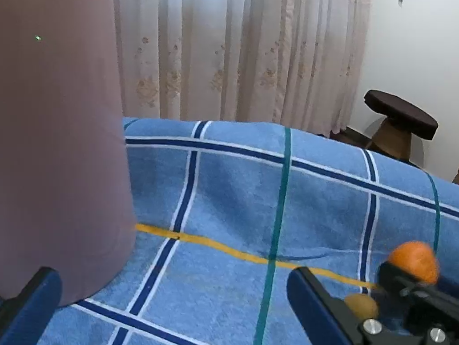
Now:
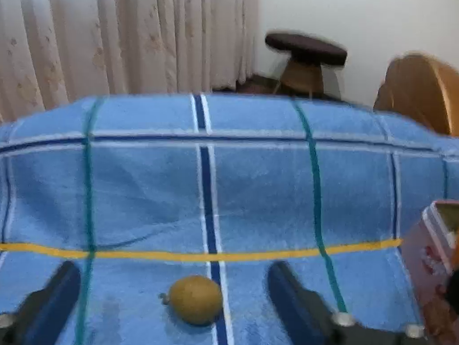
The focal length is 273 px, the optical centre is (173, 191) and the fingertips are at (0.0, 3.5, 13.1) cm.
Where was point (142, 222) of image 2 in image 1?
[318, 244]
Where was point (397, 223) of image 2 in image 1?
out of view
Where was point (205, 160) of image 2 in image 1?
[373, 205]
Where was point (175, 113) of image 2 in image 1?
[353, 161]
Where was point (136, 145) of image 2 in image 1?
[325, 178]
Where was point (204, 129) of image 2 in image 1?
[375, 180]
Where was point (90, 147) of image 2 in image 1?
[288, 168]
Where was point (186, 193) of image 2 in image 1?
[353, 228]
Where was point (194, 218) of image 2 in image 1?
[354, 250]
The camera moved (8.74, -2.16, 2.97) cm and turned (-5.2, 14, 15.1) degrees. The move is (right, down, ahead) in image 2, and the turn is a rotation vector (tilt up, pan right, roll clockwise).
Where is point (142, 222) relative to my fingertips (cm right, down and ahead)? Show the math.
In image 1: (318, 244)
Lens distortion: too large to triangulate
Depth by eye ≈ 17.7 cm
Right of the camera = (x − centre x) × depth ÷ focal length = (142 − 173) × 17.7 ÷ 273 = -2.0 cm
Down from the camera = (y − centre y) × depth ÷ focal length = (222 − 191) × 17.7 ÷ 273 = 2.0 cm
From the fingertips = (right, down, depth) − fingertips = (-2.0, 2.0, 17.7) − (0.0, 3.5, 13.1) = (-2.0, -1.5, 4.6) cm
Between the fingers? no
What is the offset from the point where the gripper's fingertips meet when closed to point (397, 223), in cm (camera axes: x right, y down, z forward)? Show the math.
In image 1: out of view, so can't triangulate
Depth by eye ≈ 16.6 cm
Right of the camera ≈ 18.5 cm
Down from the camera ≈ 2.7 cm
From the fingertips = (right, down, depth) − fingertips = (18.5, 2.7, 16.6) − (0.0, 3.5, 13.1) = (18.5, -0.8, 3.5) cm
Between the fingers? no
